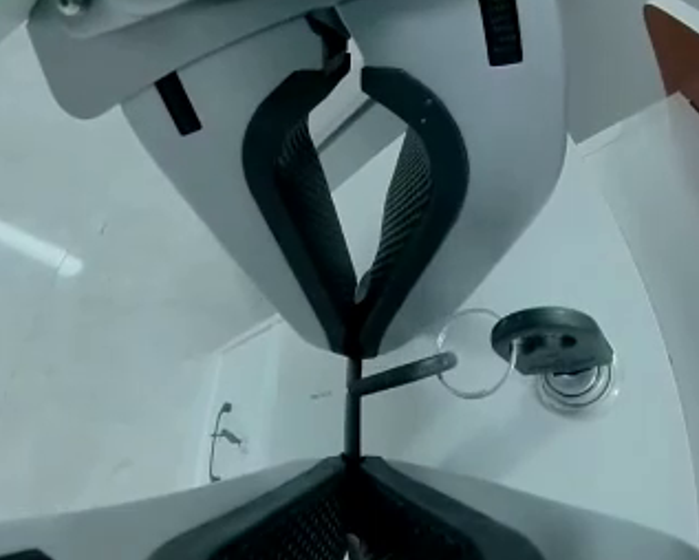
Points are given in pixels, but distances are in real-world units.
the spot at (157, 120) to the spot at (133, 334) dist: 23.6in
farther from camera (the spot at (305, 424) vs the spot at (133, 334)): the spot at (133, 334)
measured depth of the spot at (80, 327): 19.0in
